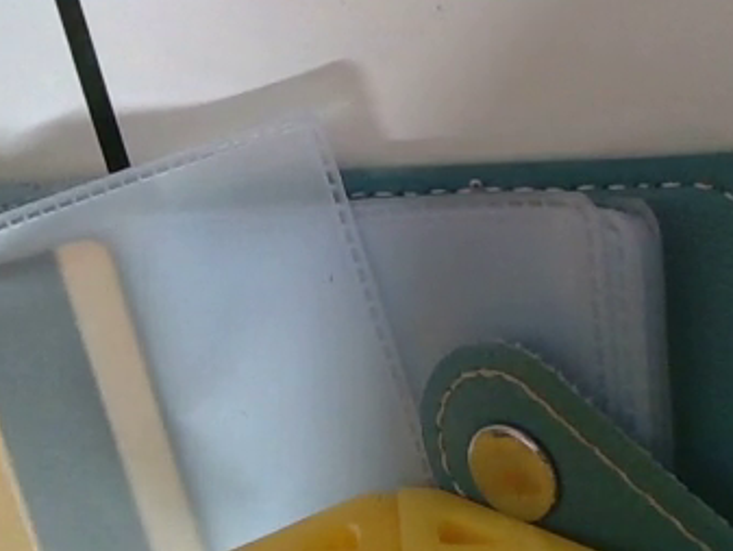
**In this picture, how far from the camera is pixel column 375, row 377?
A: 89 mm
B: 162 mm**
A: 89 mm

**Camera distance of pixel column 660, row 488?
A: 72 mm
B: 103 mm**
A: 72 mm

**From where this photo was taken, how far away is pixel column 710, row 364?
A: 41 mm
B: 78 mm
C: 22 mm**
B: 78 mm

